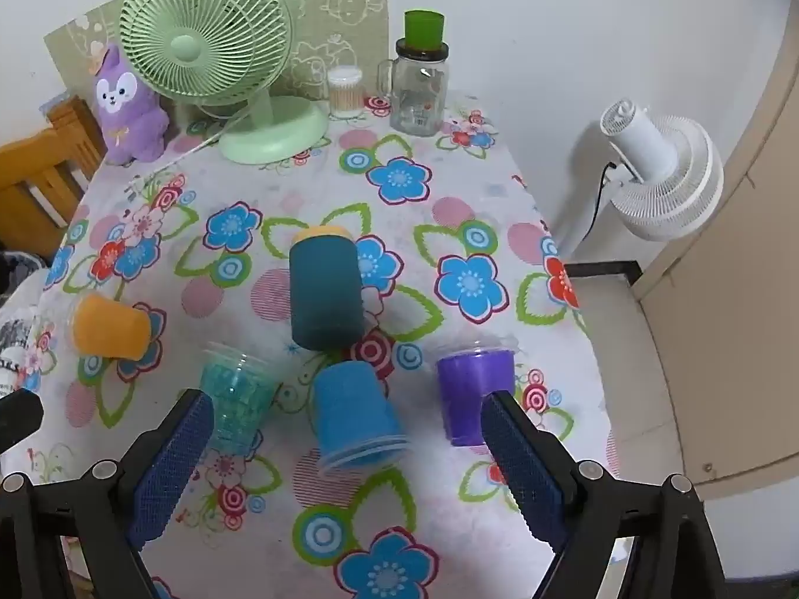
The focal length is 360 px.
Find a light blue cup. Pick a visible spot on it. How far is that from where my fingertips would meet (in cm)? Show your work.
Where the fingertips would meet: pixel (349, 394), depth ≈ 12.9 cm
Light blue cup: pixel (360, 432), depth ≈ 23.7 cm
Ahead = object depth − fingertip depth = 23.7 − 12.9 = 10.8 cm
Right of the fingertips ≈ 0.9 cm
Down from the fingertips ≈ 5.8 cm
Straight-line distance = √(ahead² + right² + down²) = √(10.8² + 0.9² + 5.8²) = 12.3 cm
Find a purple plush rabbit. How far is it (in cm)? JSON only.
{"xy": [132, 119], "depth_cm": 45.8}
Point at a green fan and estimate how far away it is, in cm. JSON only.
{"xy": [207, 19], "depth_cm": 26.1}
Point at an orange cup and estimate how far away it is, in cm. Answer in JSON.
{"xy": [106, 327], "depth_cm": 30.6}
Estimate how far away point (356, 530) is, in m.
0.255
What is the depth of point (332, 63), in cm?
51.7
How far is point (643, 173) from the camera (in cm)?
48.4
